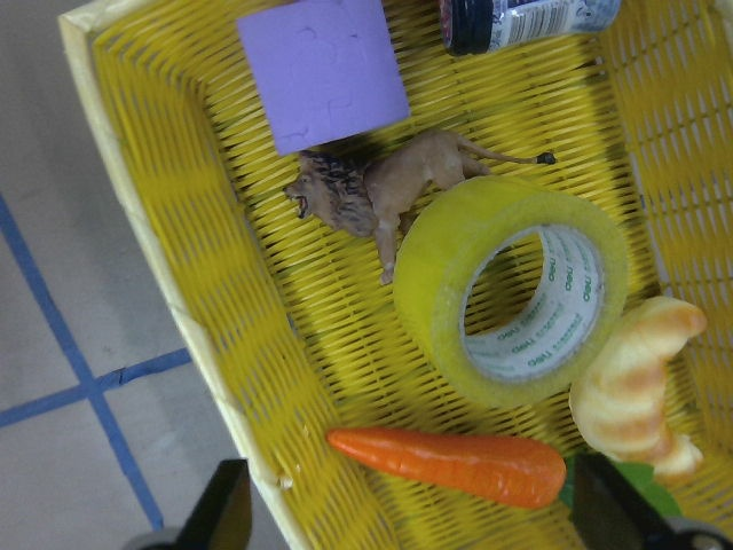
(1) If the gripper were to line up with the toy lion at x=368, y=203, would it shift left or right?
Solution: left
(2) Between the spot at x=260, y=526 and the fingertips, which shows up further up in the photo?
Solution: the fingertips
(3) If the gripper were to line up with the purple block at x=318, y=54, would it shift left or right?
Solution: left
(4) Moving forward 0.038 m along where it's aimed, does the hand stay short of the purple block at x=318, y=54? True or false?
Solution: true
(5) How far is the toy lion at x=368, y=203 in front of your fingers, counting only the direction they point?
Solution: about 0.120 m
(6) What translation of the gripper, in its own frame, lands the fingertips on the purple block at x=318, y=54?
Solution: left: 0.034 m, up: 0.145 m, forward: 0.082 m
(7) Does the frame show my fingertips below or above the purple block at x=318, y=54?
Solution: below
